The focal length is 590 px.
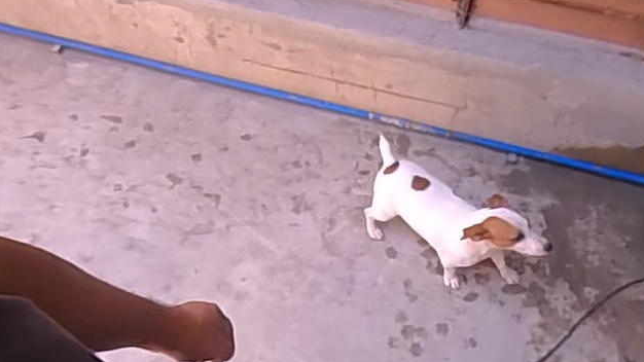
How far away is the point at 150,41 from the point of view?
1.987 m

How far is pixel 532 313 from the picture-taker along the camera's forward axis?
1.597 m

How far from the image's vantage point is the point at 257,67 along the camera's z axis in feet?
6.408

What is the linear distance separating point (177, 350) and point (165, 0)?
142.1 cm

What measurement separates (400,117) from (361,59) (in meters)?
0.261

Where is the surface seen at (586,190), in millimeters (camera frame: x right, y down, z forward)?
(822, 28, 1797)

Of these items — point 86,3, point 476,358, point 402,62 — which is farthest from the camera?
point 86,3

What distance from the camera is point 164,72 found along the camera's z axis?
2078mm

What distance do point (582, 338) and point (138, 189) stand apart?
4.403 ft

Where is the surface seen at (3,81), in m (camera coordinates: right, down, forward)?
(-1.096, -0.346, 2.044)

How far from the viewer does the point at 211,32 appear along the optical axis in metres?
1.865

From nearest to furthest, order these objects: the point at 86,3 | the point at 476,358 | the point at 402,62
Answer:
the point at 476,358, the point at 402,62, the point at 86,3

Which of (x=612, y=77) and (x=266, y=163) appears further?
(x=266, y=163)

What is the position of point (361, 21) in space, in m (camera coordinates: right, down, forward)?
(0.120, -0.486, 1.747)

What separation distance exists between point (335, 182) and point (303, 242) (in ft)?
0.766

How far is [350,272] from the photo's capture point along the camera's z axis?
5.524ft

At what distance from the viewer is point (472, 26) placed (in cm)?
165.1

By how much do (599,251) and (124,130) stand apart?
1533 millimetres

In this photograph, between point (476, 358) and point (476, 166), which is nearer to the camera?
point (476, 358)

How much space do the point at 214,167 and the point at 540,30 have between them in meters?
1.062

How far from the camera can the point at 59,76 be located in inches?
80.17

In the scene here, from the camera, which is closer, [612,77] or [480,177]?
[612,77]

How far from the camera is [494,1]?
1.578 meters
